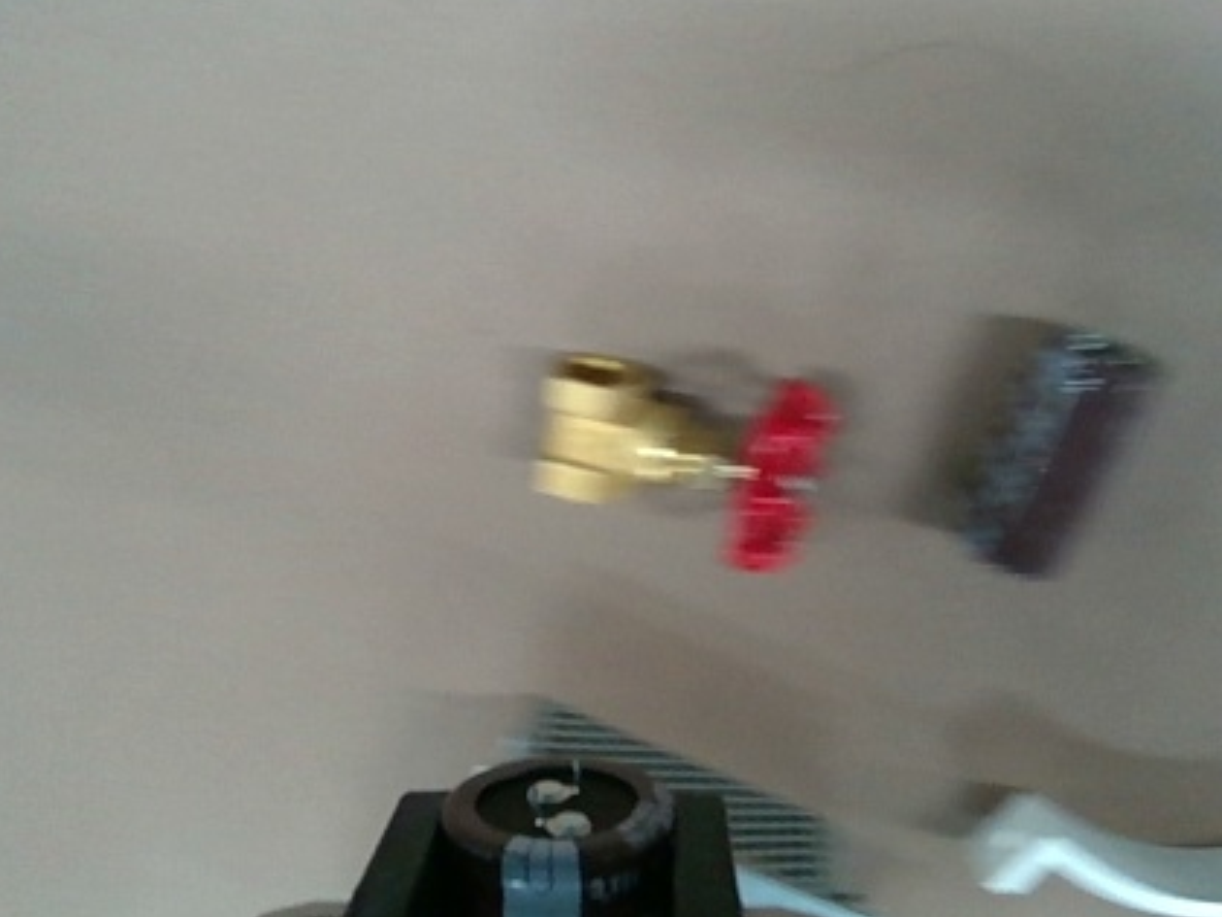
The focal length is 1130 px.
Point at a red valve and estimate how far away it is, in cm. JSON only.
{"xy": [784, 443], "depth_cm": 27.3}
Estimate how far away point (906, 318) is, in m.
0.298
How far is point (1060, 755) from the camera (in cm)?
35.0
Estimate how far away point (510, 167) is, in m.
0.291
